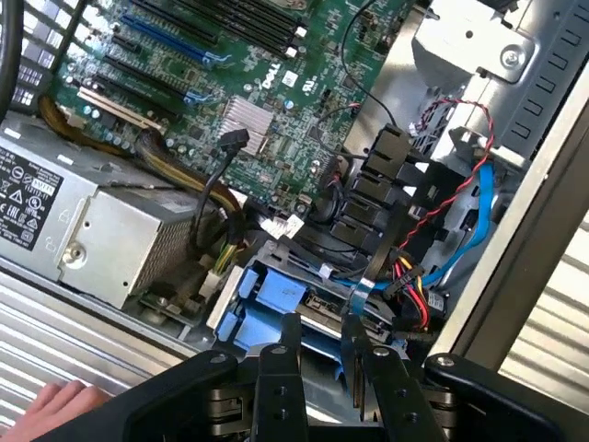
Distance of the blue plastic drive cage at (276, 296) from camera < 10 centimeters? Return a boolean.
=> false
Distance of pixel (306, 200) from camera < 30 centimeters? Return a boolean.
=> false
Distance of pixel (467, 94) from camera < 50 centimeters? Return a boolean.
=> true
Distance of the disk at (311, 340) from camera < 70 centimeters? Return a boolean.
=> true
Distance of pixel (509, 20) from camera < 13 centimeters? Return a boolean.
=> false
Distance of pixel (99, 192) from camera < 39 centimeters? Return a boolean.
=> true
